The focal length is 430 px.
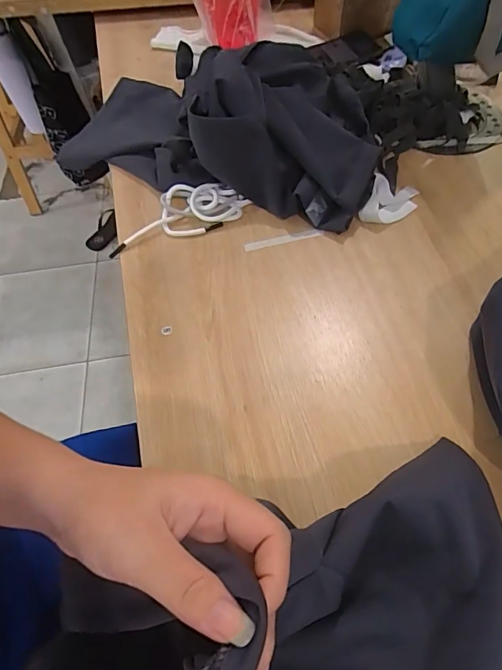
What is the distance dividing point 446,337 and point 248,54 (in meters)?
0.444

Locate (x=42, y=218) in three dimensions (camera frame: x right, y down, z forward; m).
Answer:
(-0.775, -0.443, 1.747)

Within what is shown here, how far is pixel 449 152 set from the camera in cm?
57.7

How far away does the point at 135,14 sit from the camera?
865mm

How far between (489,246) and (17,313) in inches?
58.18

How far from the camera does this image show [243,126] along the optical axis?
47.9 cm

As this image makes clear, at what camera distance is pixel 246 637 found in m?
0.176

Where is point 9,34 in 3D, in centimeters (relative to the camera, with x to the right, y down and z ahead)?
(-53.9, -68.5, 105.3)

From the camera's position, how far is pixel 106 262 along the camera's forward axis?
1.549 meters

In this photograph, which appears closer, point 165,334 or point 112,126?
point 165,334

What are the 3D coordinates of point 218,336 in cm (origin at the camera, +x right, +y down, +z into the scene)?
(-3.1, 0.1, 45.3)

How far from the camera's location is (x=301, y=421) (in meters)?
0.394

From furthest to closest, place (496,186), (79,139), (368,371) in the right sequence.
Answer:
(79,139) → (496,186) → (368,371)

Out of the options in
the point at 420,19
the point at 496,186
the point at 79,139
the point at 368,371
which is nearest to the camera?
the point at 368,371

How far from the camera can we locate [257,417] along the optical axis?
1.311 ft

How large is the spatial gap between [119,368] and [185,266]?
0.929 meters

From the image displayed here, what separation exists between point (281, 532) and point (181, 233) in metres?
0.411

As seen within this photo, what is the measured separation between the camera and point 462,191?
20.94 inches

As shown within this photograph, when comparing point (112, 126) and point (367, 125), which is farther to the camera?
point (112, 126)

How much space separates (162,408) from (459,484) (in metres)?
0.264

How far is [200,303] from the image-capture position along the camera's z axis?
48.1 centimetres

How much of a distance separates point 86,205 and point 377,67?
1331 millimetres

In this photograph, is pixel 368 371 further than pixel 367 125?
No
